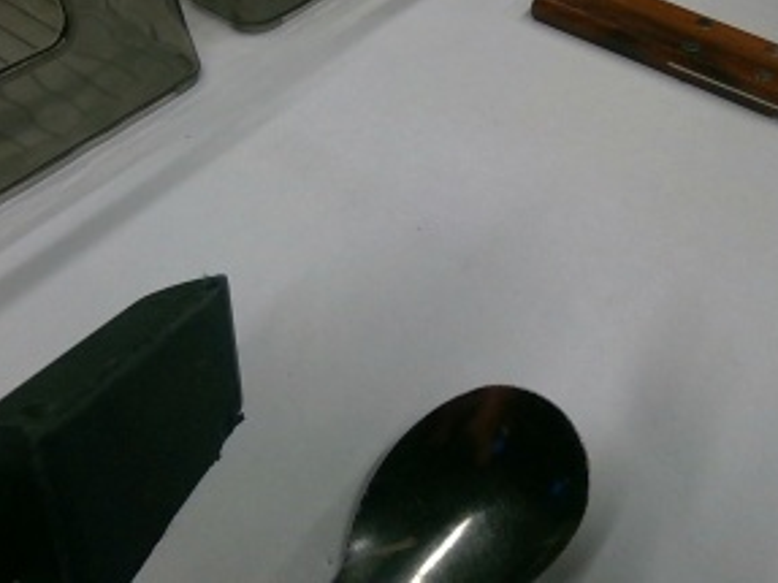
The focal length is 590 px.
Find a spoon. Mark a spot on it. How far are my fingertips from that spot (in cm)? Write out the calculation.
Where the fingertips would meet: at (522, 296), depth ≈ 11.4 cm
Spoon: at (467, 489), depth ≈ 11.2 cm
Forward = object depth - fingertip depth = 11.2 - 11.4 = -0.2 cm
Right of the fingertips ≈ -1.0 cm
Down from the fingertips ≈ 3.7 cm
Distance = √(forward² + right² + down²) = √((-0.2)² + (-1.0)² + 3.7²) = 3.8 cm
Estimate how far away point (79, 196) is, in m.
0.166
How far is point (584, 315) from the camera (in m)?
0.152
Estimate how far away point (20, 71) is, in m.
0.149
